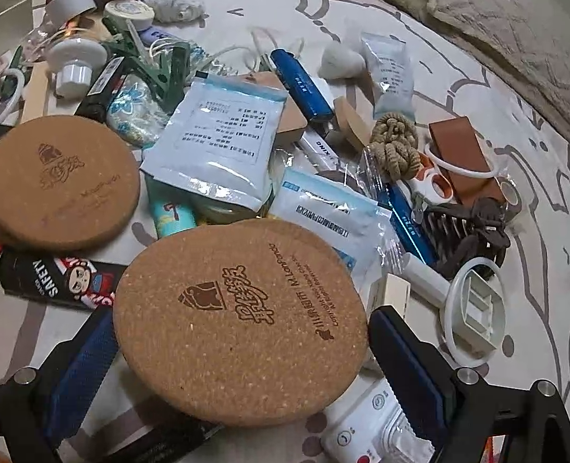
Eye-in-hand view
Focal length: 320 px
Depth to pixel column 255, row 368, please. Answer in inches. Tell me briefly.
Along the camera's viewing axis, pixel column 255, row 368 is 3.7 in out.

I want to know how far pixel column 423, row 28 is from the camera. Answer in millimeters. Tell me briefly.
The camera sees pixel column 423, row 28 at a depth of 492 mm.

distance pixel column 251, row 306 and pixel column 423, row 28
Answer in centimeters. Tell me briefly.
A string stretched from pixel column 251, row 306 to pixel column 423, row 28 would measure 63.2 cm.

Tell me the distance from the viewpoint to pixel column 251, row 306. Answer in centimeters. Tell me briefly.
The z-distance from the camera to pixel column 251, row 306 is 10.9 cm.

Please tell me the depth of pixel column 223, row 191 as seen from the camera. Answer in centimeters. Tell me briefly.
The z-distance from the camera to pixel column 223, row 191 is 16.8 cm.

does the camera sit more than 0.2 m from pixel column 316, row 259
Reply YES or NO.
NO

